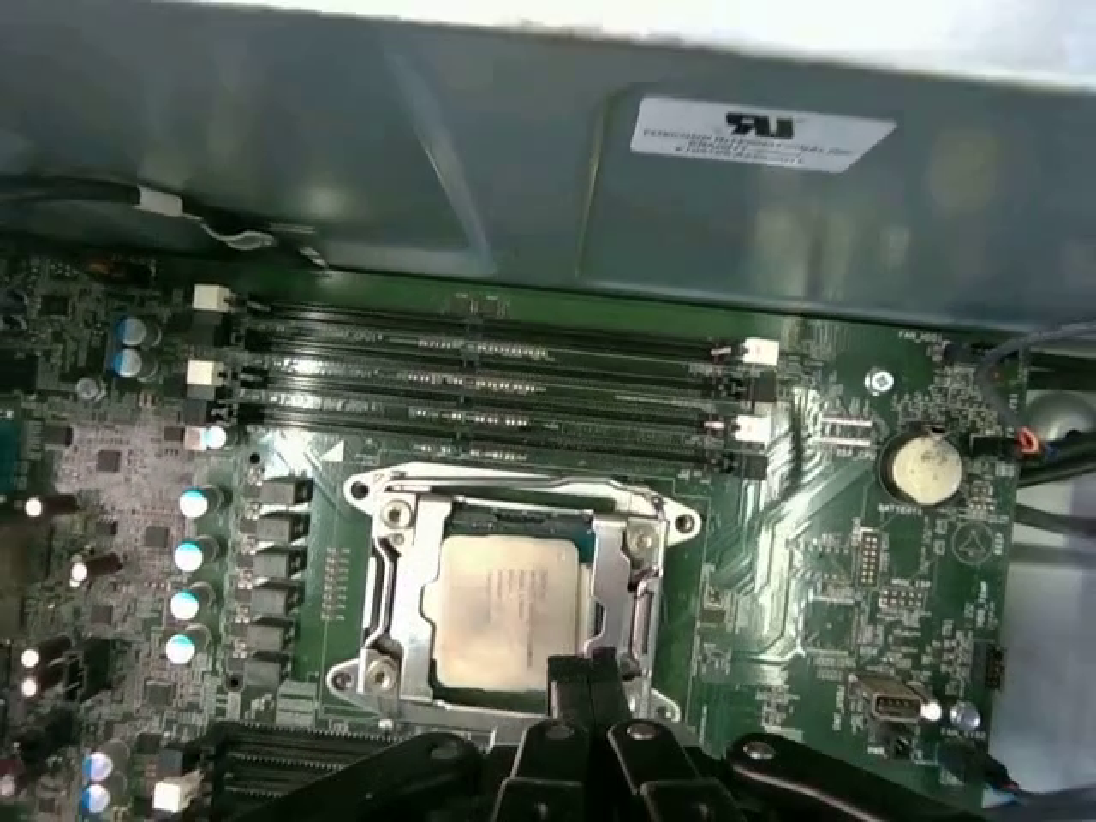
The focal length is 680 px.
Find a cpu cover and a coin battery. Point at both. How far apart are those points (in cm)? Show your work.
Cpu cover: pixel (643, 555), depth ≈ 19.0 cm
Coin battery: pixel (911, 464), depth ≈ 19.1 cm
Offset across the image ≈ 8.0 cm
Depth offset = 19.1 - 19.0 = 0.1 cm
Distance = √(offset across the image² + depth offset²) = √(8.0² + 0.1²) = 8.0 cm
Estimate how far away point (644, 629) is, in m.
0.191
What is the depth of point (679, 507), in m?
0.195
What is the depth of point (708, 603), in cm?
19.7
